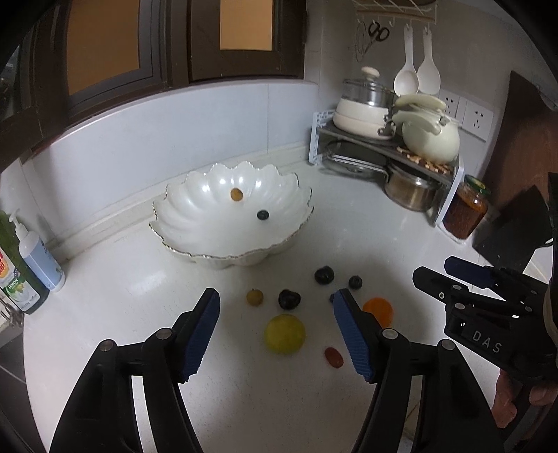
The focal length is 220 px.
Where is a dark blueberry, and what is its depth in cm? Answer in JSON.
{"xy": [289, 299], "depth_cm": 27.0}
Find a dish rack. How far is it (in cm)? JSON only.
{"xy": [322, 124], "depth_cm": 52.7}
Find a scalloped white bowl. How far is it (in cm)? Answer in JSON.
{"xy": [198, 221], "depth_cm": 40.2}
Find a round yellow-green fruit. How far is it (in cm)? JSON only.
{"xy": [285, 332], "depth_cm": 21.8}
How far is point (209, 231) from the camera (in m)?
0.38
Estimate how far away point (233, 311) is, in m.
0.28
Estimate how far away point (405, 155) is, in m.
0.41
